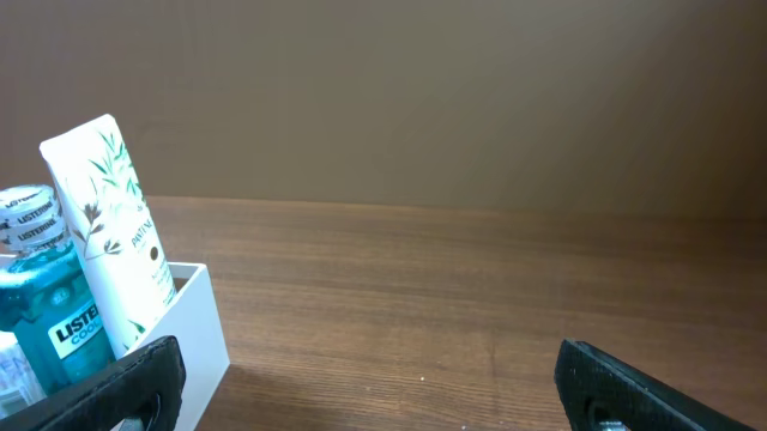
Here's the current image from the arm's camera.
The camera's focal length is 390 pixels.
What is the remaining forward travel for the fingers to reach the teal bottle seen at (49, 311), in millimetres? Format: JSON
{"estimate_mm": 109}

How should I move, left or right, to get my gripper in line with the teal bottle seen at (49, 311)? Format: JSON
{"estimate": "left"}

